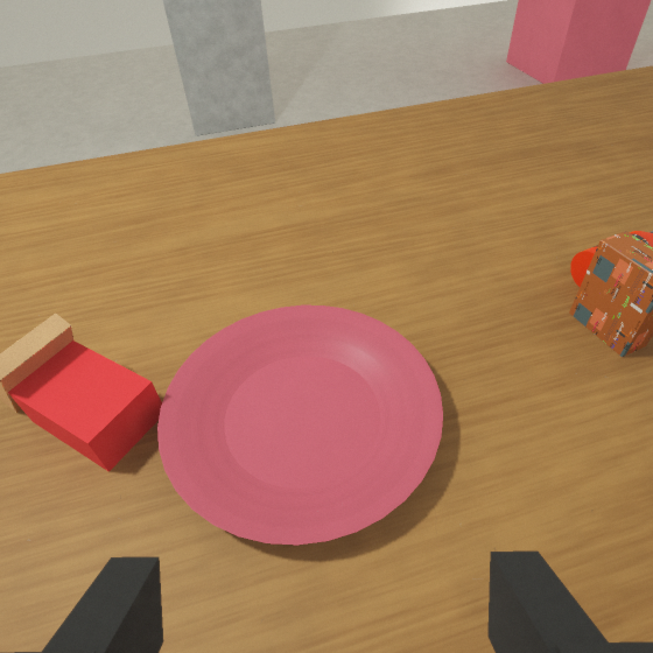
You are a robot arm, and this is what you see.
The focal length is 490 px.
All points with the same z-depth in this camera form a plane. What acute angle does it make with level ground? Approx. 44°
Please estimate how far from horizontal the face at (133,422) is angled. Approx. 90°
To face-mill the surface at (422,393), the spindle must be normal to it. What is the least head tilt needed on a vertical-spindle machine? Approx. 26°
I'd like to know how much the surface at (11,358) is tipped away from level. Approx. 26°
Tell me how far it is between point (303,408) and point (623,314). Approx. 288 mm
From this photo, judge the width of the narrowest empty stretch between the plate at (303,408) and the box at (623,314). Approx. 171 mm
